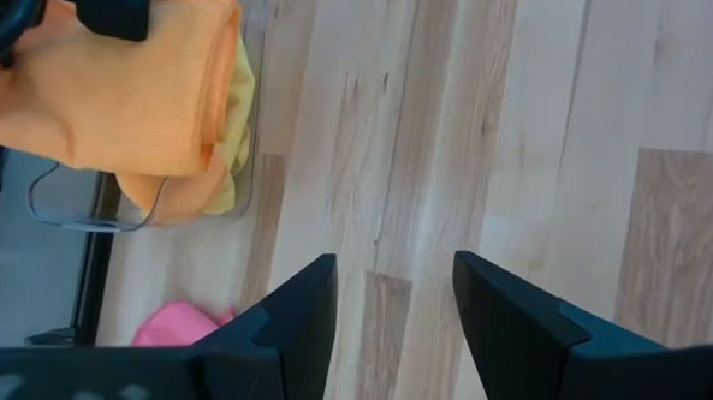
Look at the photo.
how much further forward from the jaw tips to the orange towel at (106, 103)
About 18.1 cm
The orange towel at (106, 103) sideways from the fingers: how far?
18.7 cm to the left
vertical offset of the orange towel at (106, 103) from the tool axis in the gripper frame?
2.8 cm up
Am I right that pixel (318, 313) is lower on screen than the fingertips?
Yes
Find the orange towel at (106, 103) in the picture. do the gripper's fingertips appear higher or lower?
Lower
